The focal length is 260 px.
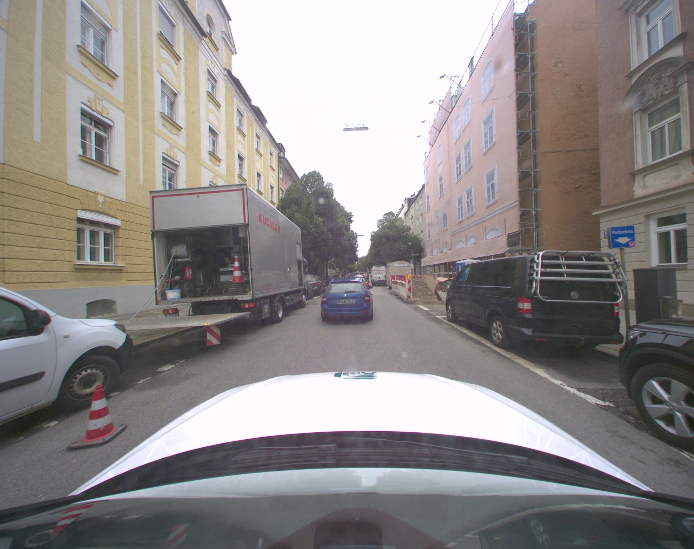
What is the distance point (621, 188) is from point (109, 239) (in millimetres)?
19775

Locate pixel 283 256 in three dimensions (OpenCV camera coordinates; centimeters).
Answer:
(-246, -58, 933)

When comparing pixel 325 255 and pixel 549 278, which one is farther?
pixel 325 255

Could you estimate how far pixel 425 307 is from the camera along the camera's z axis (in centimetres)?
1198

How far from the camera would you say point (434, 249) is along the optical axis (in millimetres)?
29470

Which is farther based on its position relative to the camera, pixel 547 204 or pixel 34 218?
pixel 547 204

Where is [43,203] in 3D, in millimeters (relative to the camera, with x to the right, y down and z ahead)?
(-9503, -2128, 8009)

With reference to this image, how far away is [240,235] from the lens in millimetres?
6956

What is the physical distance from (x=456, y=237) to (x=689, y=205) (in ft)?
49.7

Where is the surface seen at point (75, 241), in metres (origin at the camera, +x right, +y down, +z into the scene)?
(-9.47, -1.07, 8.90)

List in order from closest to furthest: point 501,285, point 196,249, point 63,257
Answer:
point 501,285 → point 196,249 → point 63,257

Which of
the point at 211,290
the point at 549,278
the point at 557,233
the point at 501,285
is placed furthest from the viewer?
the point at 557,233

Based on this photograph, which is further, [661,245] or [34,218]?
[661,245]

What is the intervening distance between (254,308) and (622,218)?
13060 millimetres

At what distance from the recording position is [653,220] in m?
8.70

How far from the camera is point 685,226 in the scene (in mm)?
7698

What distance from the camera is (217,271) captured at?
27.2 ft

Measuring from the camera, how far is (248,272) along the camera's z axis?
679 centimetres

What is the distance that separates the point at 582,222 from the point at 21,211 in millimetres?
22295

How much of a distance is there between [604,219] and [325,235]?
19.8 metres

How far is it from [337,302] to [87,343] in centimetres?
549

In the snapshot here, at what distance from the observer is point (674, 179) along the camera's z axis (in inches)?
311

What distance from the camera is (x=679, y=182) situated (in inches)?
306
